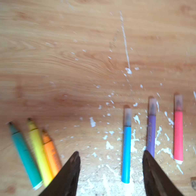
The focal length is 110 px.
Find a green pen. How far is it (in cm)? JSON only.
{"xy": [24, 152], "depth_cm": 19.6}
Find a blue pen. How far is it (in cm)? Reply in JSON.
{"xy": [126, 149], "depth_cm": 21.4}
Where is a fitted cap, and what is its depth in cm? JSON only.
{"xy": [127, 117], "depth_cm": 22.9}
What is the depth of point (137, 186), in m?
0.212
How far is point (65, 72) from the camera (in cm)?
25.0
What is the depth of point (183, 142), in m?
0.240
